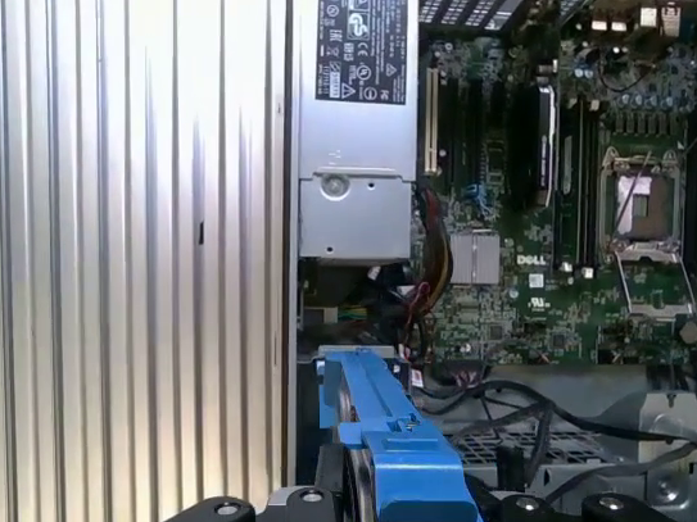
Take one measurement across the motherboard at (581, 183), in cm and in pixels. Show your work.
Real span ≈ 29.6 cm
Endpoints: (581, 26), (581, 362)
Span in pixels = 362 - 26 = 336 px
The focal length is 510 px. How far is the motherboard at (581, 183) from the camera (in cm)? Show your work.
Distance from the camera = focal length × real span / span in pixels = 510 × 29.6 / 336 = 44.9 cm
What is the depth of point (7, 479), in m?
0.439
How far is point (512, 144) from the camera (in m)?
0.431
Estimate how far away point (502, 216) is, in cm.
44.4
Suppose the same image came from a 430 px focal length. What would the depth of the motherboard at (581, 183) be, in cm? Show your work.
Distance from the camera = focal length × real span / span in pixels = 430 × 29.6 / 336 = 37.9 cm
